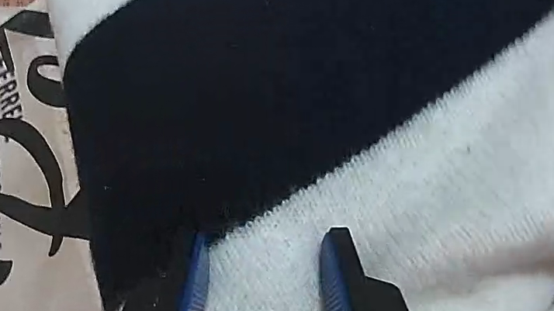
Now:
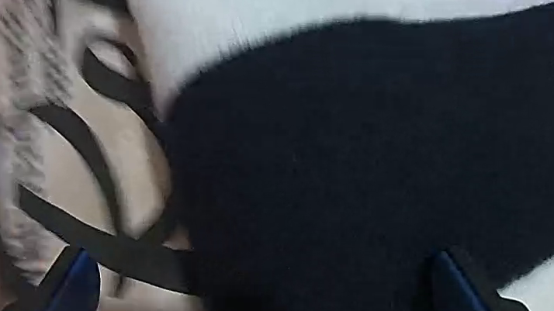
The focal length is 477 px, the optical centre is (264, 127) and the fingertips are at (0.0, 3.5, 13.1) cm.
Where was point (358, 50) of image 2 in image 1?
out of view
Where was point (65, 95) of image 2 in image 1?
[16, 109]
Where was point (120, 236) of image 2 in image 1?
[56, 207]
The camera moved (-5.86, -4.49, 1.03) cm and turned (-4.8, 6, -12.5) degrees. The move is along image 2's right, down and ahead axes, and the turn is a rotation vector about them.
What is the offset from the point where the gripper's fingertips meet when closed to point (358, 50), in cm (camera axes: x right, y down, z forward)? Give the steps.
In image 1: out of view, so can't triangulate
Estimated depth ≈ 14.3 cm
Right of the camera = (x - centre x) · depth / focal length = (358 - 264) · 14.3 / 477 = 2.8 cm
Down from the camera = (y - centre y) · depth / focal length = (50 - 127) · 14.3 / 477 = -2.3 cm
From the fingertips = (right, down, depth) - fingertips = (2.8, -2.3, 14.3) - (0.0, 3.5, 13.1) = (2.8, -5.8, 1.2) cm
Would closing now pinch that exact spot? no
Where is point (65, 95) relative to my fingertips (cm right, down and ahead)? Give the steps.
In image 1: (16, 109)
Lens distortion: too large to triangulate
Estimated depth ≈ 20.7 cm
Right of the camera ≈ -9.2 cm
Down from the camera ≈ -1.5 cm
From the fingertips = (right, down, depth) - fingertips = (-9.2, -1.5, 20.7) - (0.0, 3.5, 13.1) = (-9.2, -5.0, 7.6) cm
Would closing now pinch that exact spot? no
